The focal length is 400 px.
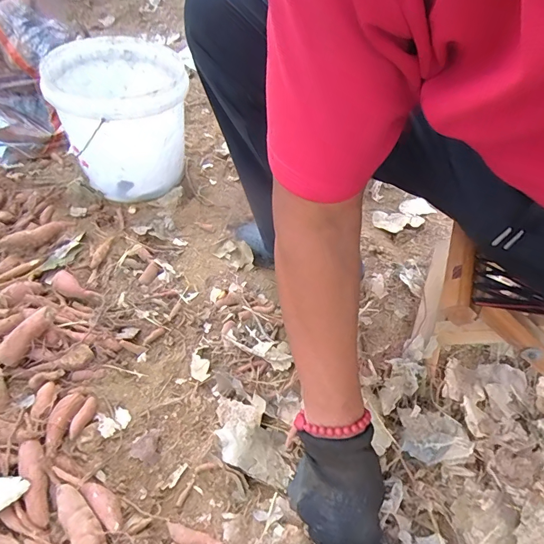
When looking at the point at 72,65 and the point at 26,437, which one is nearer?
the point at 26,437

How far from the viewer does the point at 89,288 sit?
0.614 metres

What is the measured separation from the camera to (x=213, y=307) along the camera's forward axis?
622mm

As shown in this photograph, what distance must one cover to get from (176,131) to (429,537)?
752 mm

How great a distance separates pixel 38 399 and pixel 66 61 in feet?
2.012

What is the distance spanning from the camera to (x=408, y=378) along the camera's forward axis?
0.510 metres

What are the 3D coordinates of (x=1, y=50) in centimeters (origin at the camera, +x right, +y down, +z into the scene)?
(-57.7, -47.3, 84.8)

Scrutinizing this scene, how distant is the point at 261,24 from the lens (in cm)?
39.5

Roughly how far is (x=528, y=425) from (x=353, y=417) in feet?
0.992

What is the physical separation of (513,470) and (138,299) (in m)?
0.559

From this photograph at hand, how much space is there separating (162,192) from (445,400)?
25.22 inches

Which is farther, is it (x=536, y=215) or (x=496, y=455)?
(x=496, y=455)

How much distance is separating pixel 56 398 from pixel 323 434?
1.121 ft

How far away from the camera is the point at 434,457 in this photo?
47.4 cm

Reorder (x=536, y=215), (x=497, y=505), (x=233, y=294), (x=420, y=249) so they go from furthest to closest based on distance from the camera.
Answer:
(x=420, y=249), (x=233, y=294), (x=497, y=505), (x=536, y=215)

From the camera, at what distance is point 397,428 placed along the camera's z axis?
1.615ft

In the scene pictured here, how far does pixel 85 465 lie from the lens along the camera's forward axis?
464mm

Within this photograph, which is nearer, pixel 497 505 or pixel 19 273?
pixel 497 505

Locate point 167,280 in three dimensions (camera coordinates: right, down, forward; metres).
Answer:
(-0.173, 0.014, 0.662)

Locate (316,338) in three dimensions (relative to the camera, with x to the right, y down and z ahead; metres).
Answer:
(0.038, 0.056, 0.336)

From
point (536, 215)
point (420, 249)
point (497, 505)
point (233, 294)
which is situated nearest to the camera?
point (536, 215)

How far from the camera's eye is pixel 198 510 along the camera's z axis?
0.447 m

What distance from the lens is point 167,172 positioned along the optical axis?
0.805 m
